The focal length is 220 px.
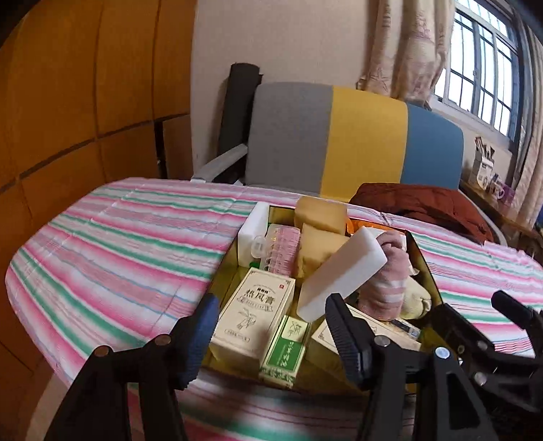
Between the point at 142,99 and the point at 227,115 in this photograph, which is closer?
the point at 142,99

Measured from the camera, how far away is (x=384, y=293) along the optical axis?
0.619ft

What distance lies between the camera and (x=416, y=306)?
207mm

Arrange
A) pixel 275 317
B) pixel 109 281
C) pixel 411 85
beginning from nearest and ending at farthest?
pixel 275 317
pixel 109 281
pixel 411 85

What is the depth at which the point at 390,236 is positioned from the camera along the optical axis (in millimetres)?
196

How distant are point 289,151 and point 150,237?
79.8 cm

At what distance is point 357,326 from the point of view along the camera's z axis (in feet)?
0.267

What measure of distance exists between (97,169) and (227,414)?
941 millimetres

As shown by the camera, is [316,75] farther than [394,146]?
Yes

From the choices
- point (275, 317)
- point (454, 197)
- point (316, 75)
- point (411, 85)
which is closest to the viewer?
point (275, 317)

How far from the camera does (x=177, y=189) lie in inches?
21.87

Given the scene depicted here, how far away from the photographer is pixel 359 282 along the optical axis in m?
0.170

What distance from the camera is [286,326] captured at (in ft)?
0.633

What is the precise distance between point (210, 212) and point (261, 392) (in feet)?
1.187

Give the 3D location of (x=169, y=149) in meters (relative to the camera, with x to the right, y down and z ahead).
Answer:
(-0.595, -0.423, 1.149)

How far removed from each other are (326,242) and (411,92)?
1.144 m

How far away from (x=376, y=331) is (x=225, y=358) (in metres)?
0.138

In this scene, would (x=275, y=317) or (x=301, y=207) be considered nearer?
(x=275, y=317)

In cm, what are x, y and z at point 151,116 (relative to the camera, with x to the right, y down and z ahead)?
(-62.0, -55.7, 93.9)

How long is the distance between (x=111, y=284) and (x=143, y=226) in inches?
6.43

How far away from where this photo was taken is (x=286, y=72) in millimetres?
1077

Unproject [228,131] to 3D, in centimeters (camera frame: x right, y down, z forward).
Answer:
(-23.3, -48.8, 112.1)

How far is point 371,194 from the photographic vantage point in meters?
0.704
